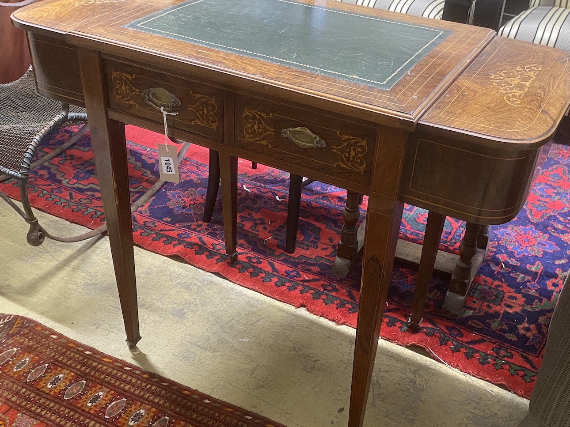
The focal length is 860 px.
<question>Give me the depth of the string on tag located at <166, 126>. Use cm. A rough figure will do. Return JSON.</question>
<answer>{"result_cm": 156}</answer>
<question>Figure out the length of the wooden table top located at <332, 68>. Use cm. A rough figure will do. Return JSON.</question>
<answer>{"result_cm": 99}</answer>
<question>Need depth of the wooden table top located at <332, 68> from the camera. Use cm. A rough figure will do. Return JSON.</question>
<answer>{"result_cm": 148}</answer>
